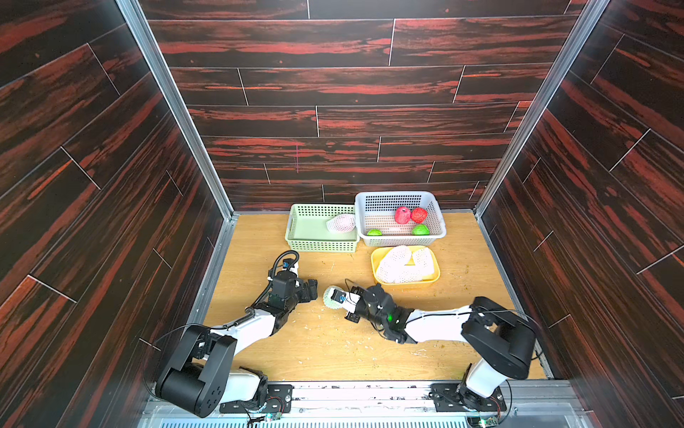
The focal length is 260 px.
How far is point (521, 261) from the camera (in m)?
0.972
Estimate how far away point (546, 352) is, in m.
0.862
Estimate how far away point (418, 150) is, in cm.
99.5
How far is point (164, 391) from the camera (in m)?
0.425
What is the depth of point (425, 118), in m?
0.901
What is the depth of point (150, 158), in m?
0.761
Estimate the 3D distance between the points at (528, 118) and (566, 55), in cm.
18.5
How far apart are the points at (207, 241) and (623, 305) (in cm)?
132.1
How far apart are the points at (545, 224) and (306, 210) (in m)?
0.883
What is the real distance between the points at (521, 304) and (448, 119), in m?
0.730
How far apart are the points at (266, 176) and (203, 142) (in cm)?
25.5
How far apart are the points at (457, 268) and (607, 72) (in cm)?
68.5
